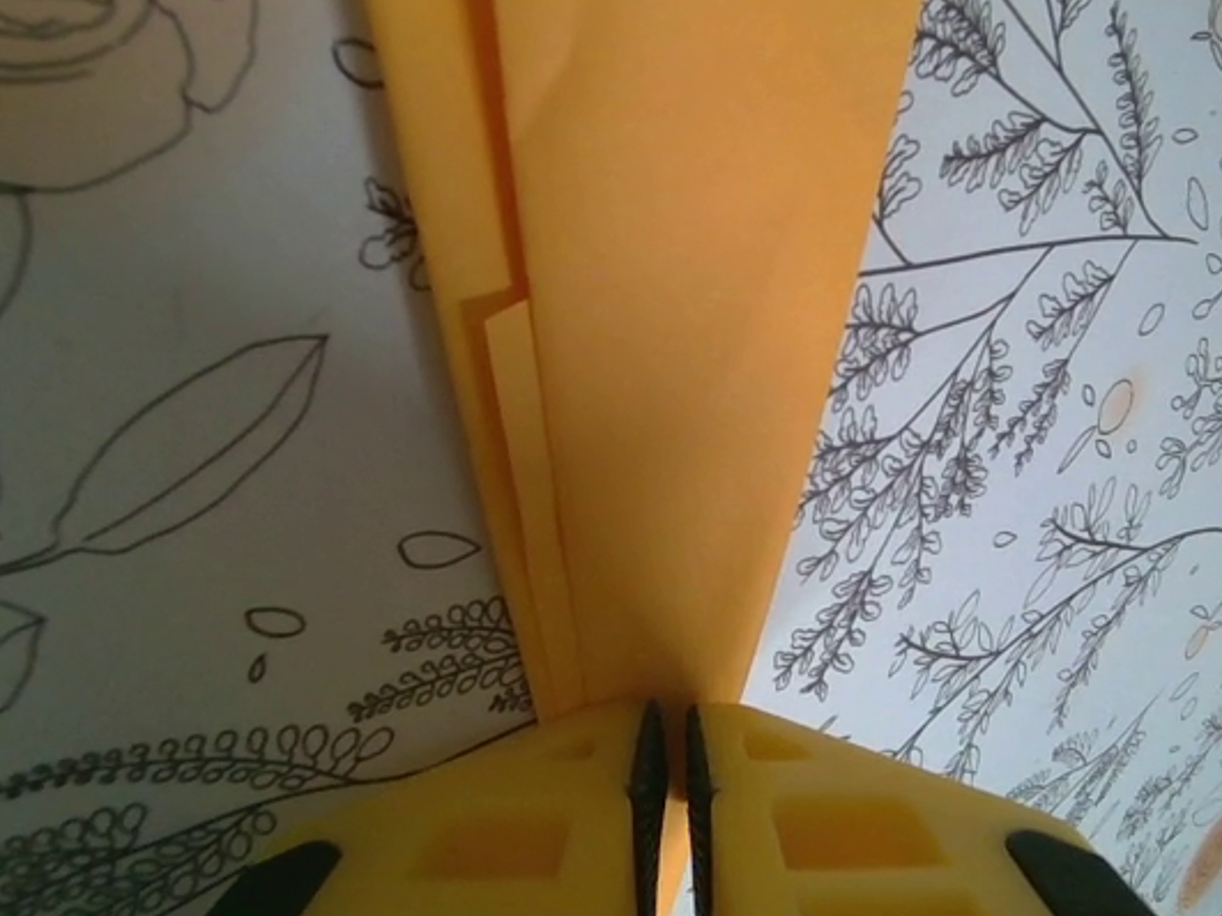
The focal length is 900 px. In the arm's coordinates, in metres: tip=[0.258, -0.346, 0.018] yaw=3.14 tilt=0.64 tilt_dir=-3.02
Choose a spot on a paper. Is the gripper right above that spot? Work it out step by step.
Paper: at (670, 205)
Going straight down, the gripper lands at: (654, 725)
Offset right in the picture ≈ -0.001 m
Offset up in the picture ≈ 0.056 m
Picture right, in the arm's axes = (cos(yaw), sin(yaw)) = (cos(3.14), sin(3.14)) = (-1.000, 0.002)
Picture up, in the arm's axes = (-sin(yaw), cos(yaw)) = (-0.002, -1.000)
Move = offset right * picture right + offset up * picture up = -0.001 * (-1.000, 0.002) + 0.056 * (-0.002, -1.000) = (0.001, -0.056) m
Target = tip + move = (0.258, -0.346) + (0.001, -0.056) = (0.259, -0.402) m
Length of the move = sqrt(0.001^2 + (-0.056)^2) = 0.056 m
Lined up (within 0.02 m)? 0.056 >= 0.02, so no
